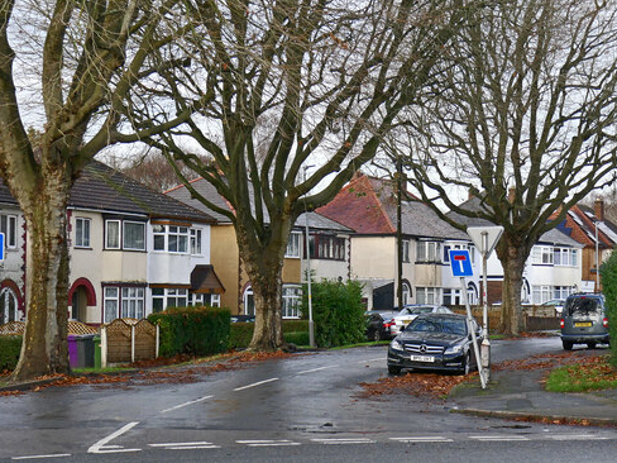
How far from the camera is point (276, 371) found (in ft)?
91.3

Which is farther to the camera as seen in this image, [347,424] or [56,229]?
[56,229]

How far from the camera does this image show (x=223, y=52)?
1870cm

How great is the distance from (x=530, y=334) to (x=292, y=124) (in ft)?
96.7

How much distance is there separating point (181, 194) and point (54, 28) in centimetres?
4874

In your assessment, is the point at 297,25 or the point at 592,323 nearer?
the point at 297,25

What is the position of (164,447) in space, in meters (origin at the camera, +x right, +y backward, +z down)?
(-1.75, -13.22, 2.63)

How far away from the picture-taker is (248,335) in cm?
4777

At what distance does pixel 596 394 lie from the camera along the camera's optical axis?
20428mm

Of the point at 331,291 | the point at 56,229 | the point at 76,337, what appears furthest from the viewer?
the point at 331,291

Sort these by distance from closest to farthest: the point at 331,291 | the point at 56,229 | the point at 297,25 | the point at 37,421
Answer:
1. the point at 37,421
2. the point at 297,25
3. the point at 56,229
4. the point at 331,291

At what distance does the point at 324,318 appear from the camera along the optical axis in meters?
49.7

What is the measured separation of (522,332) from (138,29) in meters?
38.5

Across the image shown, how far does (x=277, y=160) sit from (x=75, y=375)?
13.3 m

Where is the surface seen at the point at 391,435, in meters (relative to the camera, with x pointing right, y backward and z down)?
(1.13, -14.89, 2.80)

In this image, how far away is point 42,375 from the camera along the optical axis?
77.4 feet

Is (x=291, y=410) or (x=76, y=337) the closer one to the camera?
(x=291, y=410)

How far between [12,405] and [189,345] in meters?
19.4

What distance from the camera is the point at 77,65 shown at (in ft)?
72.2

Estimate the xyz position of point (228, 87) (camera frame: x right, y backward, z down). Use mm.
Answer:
(-2017, -27386, -3604)

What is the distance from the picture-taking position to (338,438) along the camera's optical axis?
1451 centimetres

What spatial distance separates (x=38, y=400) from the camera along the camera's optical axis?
19617mm

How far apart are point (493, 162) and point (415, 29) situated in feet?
64.4
